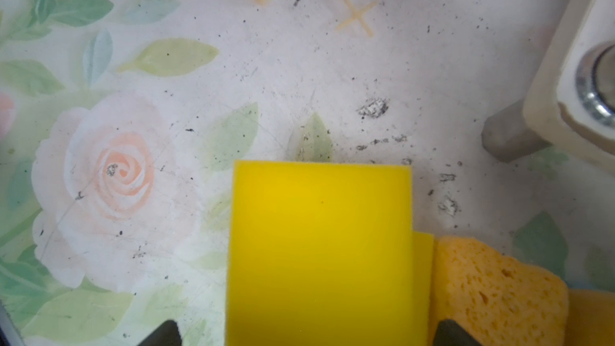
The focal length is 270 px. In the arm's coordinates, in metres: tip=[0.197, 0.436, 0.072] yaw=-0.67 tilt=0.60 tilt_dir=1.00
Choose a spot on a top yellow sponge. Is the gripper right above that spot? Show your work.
Top yellow sponge: at (321, 330)
Spot straight below the gripper: (305, 330)
Gap right in the picture ≈ 0.006 m
Gap up in the picture ≈ 0.000 m
Picture right, in the arm's axes = (cos(yaw), sin(yaw)) = (cos(-0.67), sin(-0.67)) = (0.784, -0.621)
Picture up, in the arm's axes = (-sin(yaw), cos(yaw)) = (0.621, 0.784)
Move = gap right × picture right + gap up × picture up = 0.006 × (0.784, -0.621) + 0.000 × (0.621, 0.784) = (0.005, -0.004) m
Goal = tip + move = (0.197, 0.436) + (0.005, -0.004) = (0.202, 0.432) m
Length of the move = √(0.005² + (-0.004)²) = 0.006 m
Lined up (within 0.02 m)? 0.006 < 0.02, so yes
